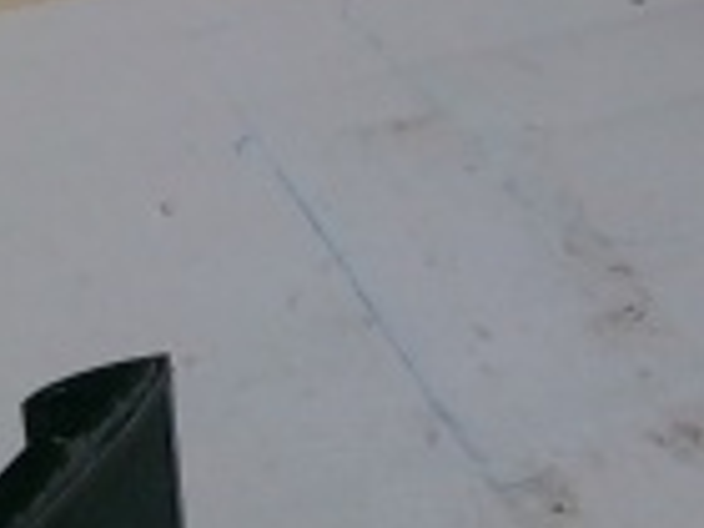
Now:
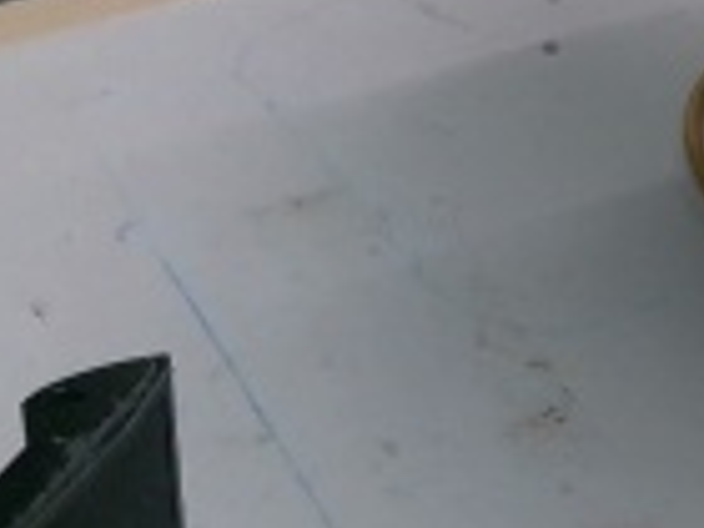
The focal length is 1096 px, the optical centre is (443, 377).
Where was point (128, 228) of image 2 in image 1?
[245, 142]
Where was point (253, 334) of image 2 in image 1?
[360, 235]
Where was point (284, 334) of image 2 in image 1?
[387, 236]
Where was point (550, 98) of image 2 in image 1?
[636, 42]
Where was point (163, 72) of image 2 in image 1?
[276, 10]
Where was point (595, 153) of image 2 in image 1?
[677, 92]
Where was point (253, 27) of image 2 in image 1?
out of view
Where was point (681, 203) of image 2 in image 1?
out of view
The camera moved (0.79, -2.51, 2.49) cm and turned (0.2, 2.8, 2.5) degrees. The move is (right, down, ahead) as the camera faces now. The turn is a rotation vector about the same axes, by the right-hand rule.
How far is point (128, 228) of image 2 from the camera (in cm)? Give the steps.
Match in image 1: (245, 142)
Lens distortion: small
Corrected for the turn = (245, 142) rotated by (-0.2, -2.8, -2.5) degrees = (179, 154)
Disparity in y = 154 - 228 = -74 px
Pixels from centre = 154 - 377 = -223 px
Depth = (focal length · move down - pixels from centre · move ahead) / disparity = (1096 · (-2.51) - (-223) · 2.49) / (-74) = (-2750.96 - (-555.27)) / (-74) = -2195.69 / (-74) = 29.7 cm
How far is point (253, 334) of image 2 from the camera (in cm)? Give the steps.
Match in image 1: (360, 235)
Lens distortion: small
Corrected for the turn = (360, 235) rotated by (-0.2, -2.8, -2.5) degrees = (300, 243)
Disparity in y = 243 - 334 = -91 px
Pixels from centre = 243 - 377 = -134 px
Depth = (focal length · move down - pixels from centre · move ahead) / disparity = (1096 · (-2.51) - (-134) · 2.49) / (-91) = (-2750.96 - (-333.66)) / (-91) = -2417.3 / (-91) = 26.6 cm
